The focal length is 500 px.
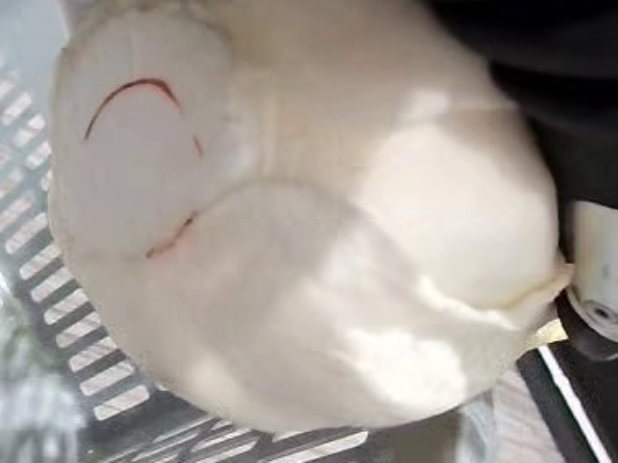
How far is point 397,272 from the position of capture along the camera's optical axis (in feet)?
0.231

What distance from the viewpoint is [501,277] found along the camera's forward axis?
0.079 m

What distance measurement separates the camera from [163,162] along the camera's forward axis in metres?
0.071

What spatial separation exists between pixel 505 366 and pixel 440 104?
0.050 meters

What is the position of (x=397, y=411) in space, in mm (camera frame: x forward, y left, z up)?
(80, -13, -28)

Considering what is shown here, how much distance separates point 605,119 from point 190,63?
0.051 meters

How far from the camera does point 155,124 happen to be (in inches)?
2.78

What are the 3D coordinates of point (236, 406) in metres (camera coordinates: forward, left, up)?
(0.083, 0.012, -0.029)

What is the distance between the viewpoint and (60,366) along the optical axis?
275 mm

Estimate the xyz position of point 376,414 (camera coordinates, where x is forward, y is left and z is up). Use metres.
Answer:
(0.080, -0.010, -0.028)

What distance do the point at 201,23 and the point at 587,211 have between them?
61 mm

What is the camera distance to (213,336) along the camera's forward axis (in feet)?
0.251

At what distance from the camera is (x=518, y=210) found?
74 mm

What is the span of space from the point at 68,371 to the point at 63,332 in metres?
0.023

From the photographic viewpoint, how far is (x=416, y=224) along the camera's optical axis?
69 millimetres

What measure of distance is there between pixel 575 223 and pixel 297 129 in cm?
4.5

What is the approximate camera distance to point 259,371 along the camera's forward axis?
77mm
